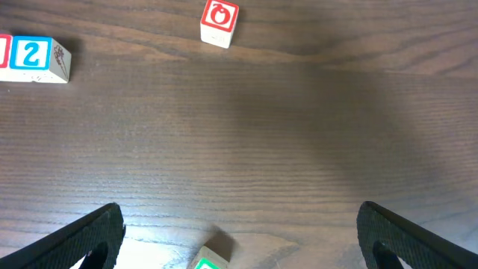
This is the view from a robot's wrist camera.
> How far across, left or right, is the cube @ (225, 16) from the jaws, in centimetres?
Left by 1.2 centimeters.
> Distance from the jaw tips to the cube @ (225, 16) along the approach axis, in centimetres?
17.4 centimeters.
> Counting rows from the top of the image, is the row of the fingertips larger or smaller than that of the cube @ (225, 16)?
Larger.
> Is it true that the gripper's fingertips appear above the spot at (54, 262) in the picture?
Yes.
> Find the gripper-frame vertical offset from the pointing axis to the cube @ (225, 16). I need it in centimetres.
Up by 7.7 centimeters.
